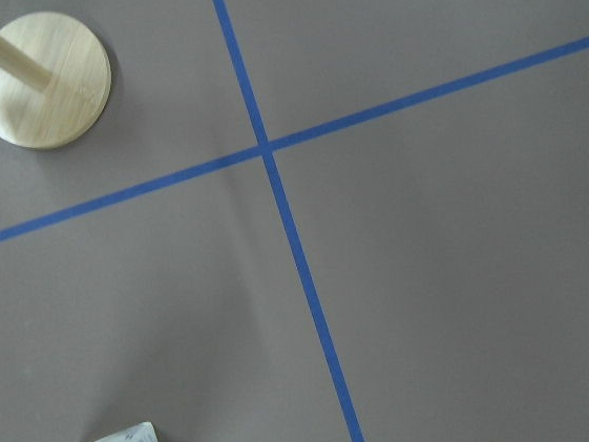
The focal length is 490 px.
(1) How far away from the viewer does pixel 426,168 sit? Tell me briefly.
Solution: 0.470 m or so.
(2) Work out how far pixel 49,428 is from the camera's viewpoint. Tell me briefly.
Solution: Roughly 0.453 m from the viewpoint.
(3) If I'm looking through this camera, how far away is pixel 57,238? Tell me briefly.
Solution: Maybe 0.484 m.
(4) At what distance from the camera does pixel 45,400 appear? Tell me briefly.
Solution: I'd estimate 0.457 m.
(5) Kindly provide the distance between pixel 412,243 and pixel 274,332. Tell me briefly.
Solution: Looks like 0.153 m.
(6) Please tell me the depth of pixel 274,332 as seen from the camera. Tell me briefly.
Solution: Around 0.453 m.
(7) What distance separates pixel 236,252 from the camera? Tell me briefly.
Solution: 0.470 m, roughly.
(8) I'd like the distance from the camera to pixel 412,243. Tell me briefly.
Solution: Maybe 0.459 m.
